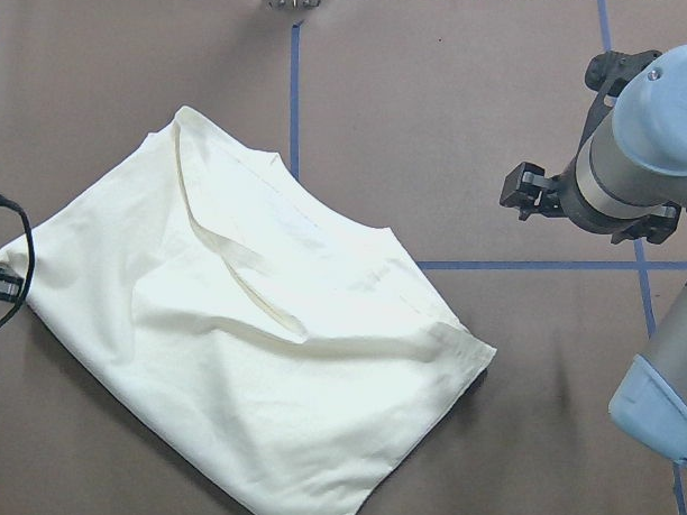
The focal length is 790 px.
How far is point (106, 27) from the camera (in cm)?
102.2
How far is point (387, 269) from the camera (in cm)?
89.0
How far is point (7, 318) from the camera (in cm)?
86.6
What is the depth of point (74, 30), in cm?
102.1
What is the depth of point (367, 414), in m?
0.806
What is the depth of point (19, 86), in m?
0.977
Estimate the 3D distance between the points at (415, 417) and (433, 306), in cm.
13.2
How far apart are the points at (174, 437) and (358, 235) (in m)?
0.309
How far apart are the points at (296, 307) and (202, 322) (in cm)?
10.4
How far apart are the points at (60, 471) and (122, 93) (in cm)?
47.9
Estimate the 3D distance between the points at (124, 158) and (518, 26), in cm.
53.8
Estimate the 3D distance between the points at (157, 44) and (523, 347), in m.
0.602
